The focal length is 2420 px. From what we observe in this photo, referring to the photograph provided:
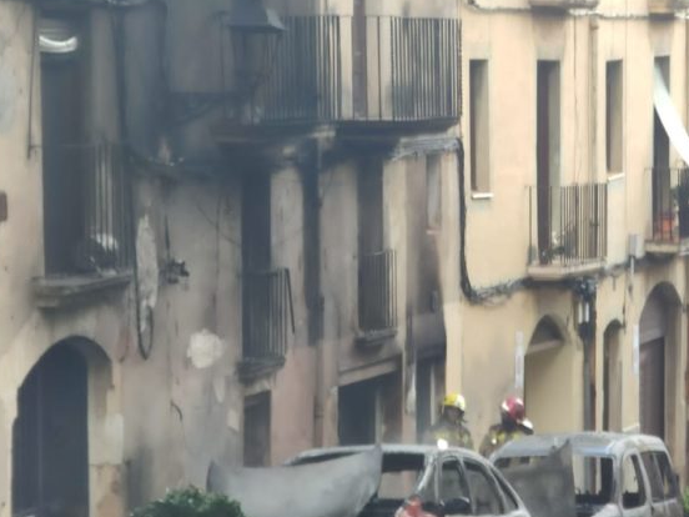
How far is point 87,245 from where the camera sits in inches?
888

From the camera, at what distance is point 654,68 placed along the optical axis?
40788 mm

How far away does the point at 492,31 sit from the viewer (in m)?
33.9

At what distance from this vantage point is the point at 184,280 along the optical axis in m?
25.1

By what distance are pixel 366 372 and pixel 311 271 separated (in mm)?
2212

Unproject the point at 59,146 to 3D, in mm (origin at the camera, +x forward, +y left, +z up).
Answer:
(22711, 2661, 1042)

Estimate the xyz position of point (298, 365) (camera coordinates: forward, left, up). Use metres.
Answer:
(28.33, 0.53, -1.25)

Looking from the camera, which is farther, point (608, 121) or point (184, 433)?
point (608, 121)

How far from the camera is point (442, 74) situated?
3135 cm

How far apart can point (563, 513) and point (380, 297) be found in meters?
6.81

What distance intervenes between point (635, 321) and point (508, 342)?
218 inches

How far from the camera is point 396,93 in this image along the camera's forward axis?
3023 cm

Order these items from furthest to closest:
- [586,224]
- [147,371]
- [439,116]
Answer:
1. [586,224]
2. [439,116]
3. [147,371]

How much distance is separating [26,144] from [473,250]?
502 inches

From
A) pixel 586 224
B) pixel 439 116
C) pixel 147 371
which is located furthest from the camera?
pixel 586 224

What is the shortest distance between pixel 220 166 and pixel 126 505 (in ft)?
14.0

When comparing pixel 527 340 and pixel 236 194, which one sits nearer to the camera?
pixel 236 194

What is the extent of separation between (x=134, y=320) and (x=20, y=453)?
2129mm

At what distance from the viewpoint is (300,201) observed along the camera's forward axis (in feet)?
93.2

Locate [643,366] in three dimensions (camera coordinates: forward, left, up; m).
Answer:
(41.62, -5.15, -1.86)

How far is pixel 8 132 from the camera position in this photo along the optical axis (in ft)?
70.6

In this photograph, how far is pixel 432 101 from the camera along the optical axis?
3087 centimetres
